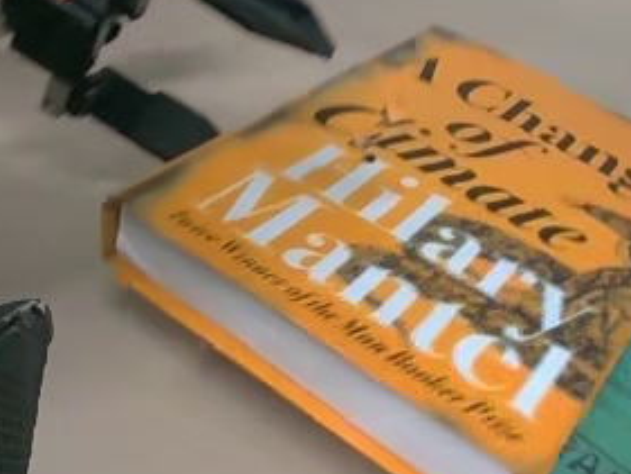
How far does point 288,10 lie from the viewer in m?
0.297

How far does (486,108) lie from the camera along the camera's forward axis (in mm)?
399

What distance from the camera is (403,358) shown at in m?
0.275

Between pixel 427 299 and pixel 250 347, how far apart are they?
0.061 metres

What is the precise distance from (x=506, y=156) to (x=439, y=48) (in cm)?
8.6

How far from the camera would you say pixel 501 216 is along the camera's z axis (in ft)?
1.118

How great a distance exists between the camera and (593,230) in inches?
13.71

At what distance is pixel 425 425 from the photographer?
0.268 metres

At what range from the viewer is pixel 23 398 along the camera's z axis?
92 millimetres

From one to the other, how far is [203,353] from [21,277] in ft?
0.255

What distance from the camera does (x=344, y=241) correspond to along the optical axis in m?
0.311

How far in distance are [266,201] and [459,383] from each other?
0.314 feet

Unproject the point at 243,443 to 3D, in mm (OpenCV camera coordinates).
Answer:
(-25, 71, 301)

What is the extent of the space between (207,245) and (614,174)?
0.615 ft

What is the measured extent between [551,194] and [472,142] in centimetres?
4.0

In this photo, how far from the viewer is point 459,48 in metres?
0.439

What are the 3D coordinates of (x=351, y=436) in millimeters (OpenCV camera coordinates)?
(11, 64, 286)

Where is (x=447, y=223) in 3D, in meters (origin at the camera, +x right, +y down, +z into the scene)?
(0.048, -0.005, 0.330)
